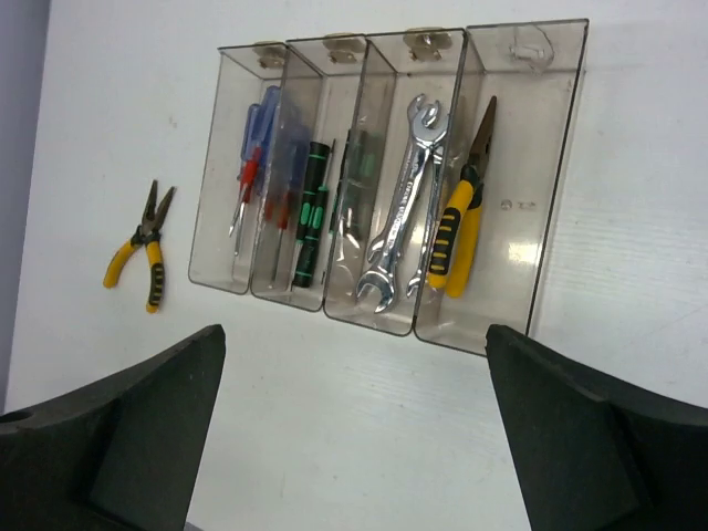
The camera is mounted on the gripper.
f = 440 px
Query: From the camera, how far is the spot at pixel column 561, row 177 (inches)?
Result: About 13.2 inches.
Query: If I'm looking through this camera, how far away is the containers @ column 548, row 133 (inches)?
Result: About 13.4 inches.
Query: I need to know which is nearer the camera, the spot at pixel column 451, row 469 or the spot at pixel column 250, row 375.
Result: The spot at pixel column 451, row 469.
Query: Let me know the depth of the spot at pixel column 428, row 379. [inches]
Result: About 14.7 inches.
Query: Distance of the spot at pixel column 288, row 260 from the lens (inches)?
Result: About 17.3 inches.
